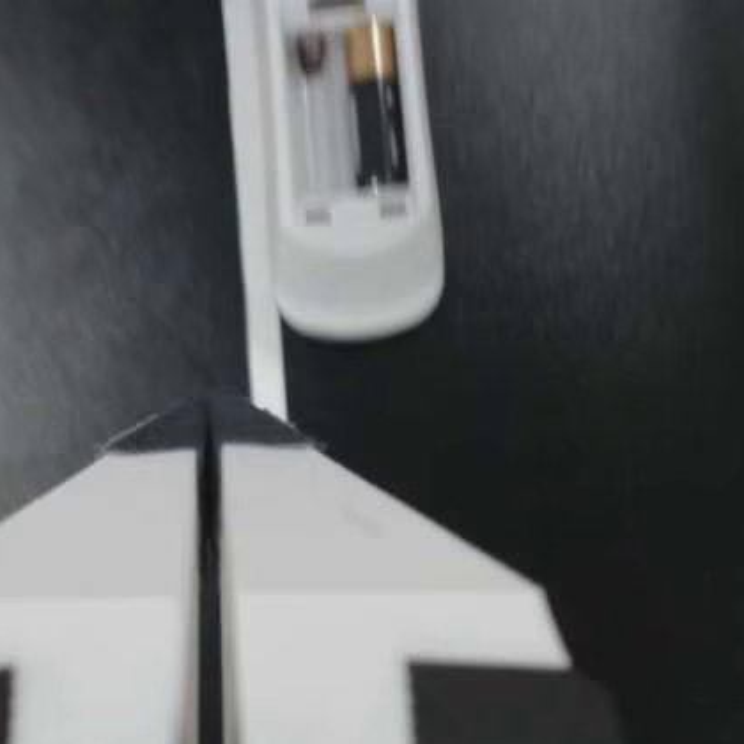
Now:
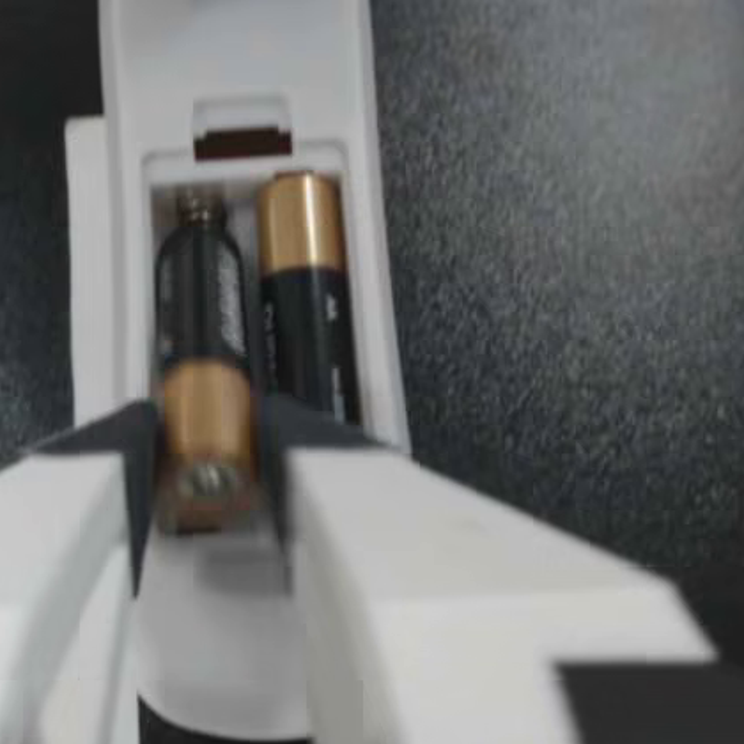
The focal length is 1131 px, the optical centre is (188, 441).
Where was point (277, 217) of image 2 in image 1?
[356, 45]
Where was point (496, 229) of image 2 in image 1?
[493, 44]
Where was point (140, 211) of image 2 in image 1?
[276, 46]
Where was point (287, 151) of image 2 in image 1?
[362, 3]
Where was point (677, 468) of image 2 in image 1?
[600, 188]
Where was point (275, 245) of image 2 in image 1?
[355, 63]
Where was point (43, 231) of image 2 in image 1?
[210, 60]
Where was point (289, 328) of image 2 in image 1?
[365, 112]
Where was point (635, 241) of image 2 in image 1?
[580, 48]
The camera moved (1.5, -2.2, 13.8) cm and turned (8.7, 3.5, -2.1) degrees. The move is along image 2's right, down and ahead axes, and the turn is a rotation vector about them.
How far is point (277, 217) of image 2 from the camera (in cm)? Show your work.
Match in image 1: (356, 45)
Lens distortion: small
Corrected for the turn = (356, 45) rotated by (-8.7, -3.5, 2.1) degrees = (291, 236)
Shift in y = 236 - 217 = 19 px
Pixels from centre = 236 - 441 = -205 px
Depth = (focal length * move down - pixels from centre * move ahead) / shift = (1131 * (-2.2) - (-205) * 13.8) / 19 = (-2488.2 - (-2829)) / 19 = 340.8 / 19 = 17.9 cm
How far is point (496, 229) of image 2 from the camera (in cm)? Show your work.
Match in image 1: (493, 44)
Lens distortion: small
Corrected for the turn = (493, 44) rotated by (-8.7, -3.5, 2.1) degrees = (420, 242)
Shift in x = 420 - 496 = -76 px
Pixels from centre = 420 - 188 = 232 px
Depth = (focal length * move right - pixels from centre * move ahead) / shift = (1131 * 1.5 - 232 * 13.8) / (-76) = (1696.5 - 3201.6) / (-76) = -1505.1 / (-76) = 19.8 cm
